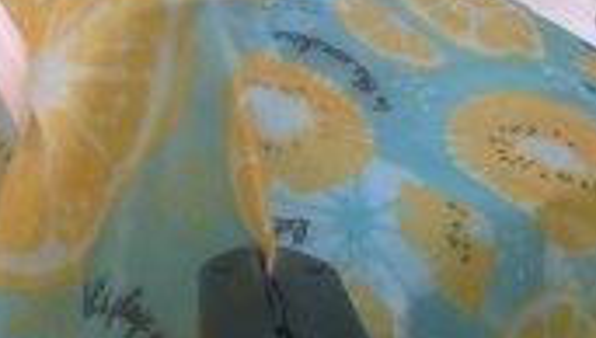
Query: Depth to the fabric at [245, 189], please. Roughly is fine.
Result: Roughly 0.12 meters.
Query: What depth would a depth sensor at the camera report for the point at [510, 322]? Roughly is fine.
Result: Estimated at 0.17 meters.
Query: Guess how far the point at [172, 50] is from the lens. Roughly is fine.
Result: 0.13 meters from the camera.
